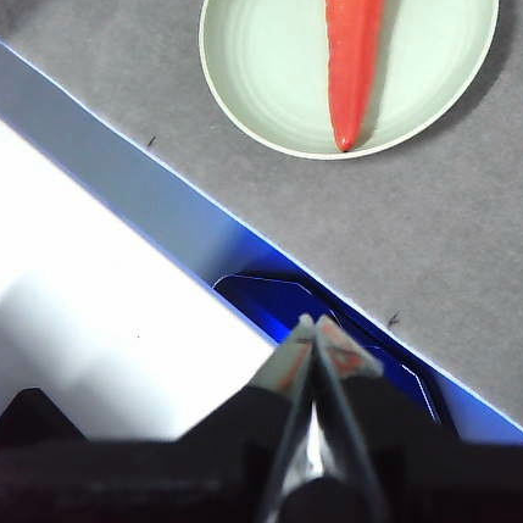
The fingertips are 21.3 cm off the work surface.
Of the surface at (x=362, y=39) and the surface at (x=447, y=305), the surface at (x=447, y=305) is lower.
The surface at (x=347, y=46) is 3.3 cm above the work surface.
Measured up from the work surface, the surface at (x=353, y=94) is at 3.0 cm.
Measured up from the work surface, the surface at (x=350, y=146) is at 1.8 cm.
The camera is 34.5 cm above the work surface.
